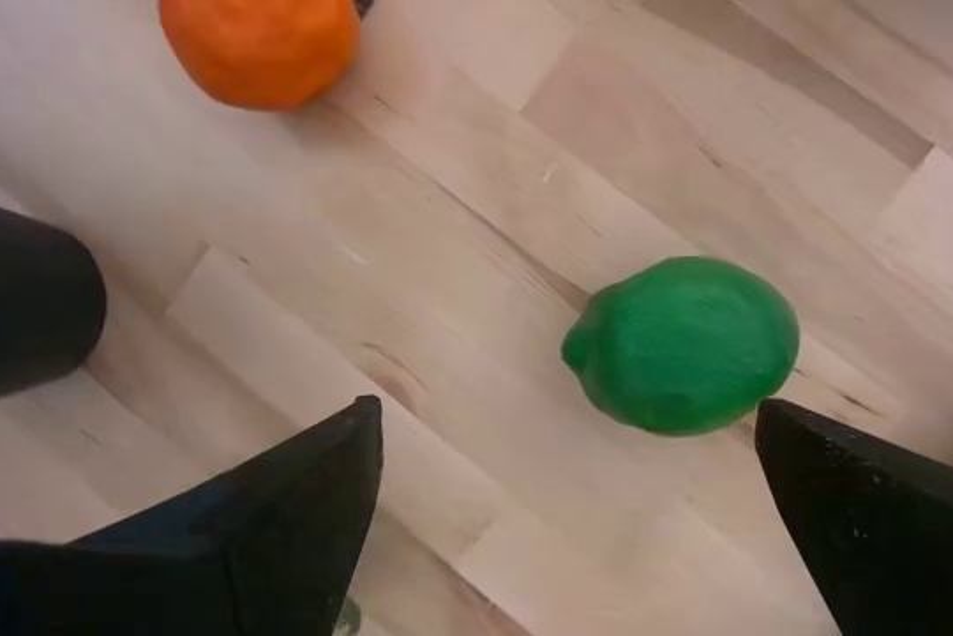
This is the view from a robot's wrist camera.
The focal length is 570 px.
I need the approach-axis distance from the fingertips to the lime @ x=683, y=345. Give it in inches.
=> Around 3.4 inches forward.
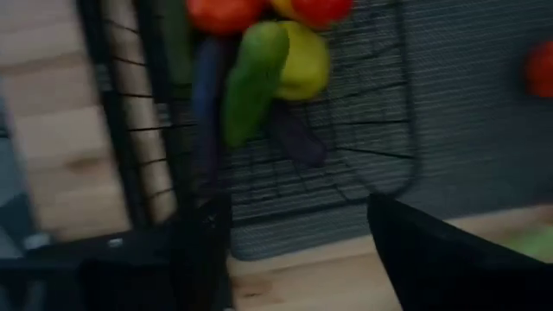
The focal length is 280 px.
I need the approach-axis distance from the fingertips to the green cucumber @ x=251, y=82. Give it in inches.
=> Around 5.3 inches forward.
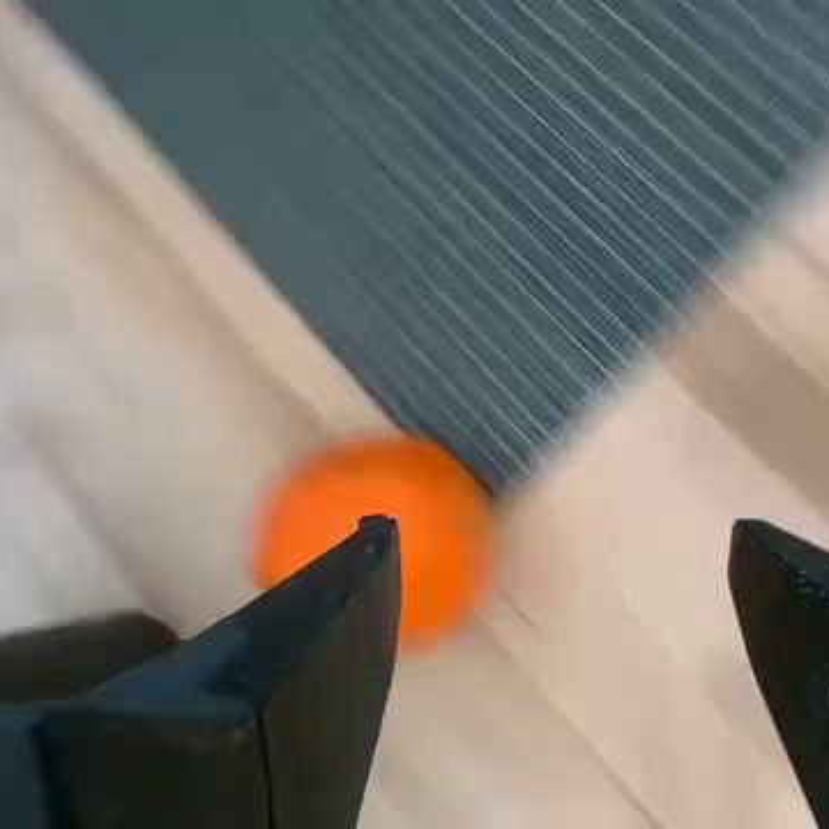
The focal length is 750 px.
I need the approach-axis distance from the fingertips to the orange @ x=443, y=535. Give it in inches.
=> Around 3.6 inches forward.
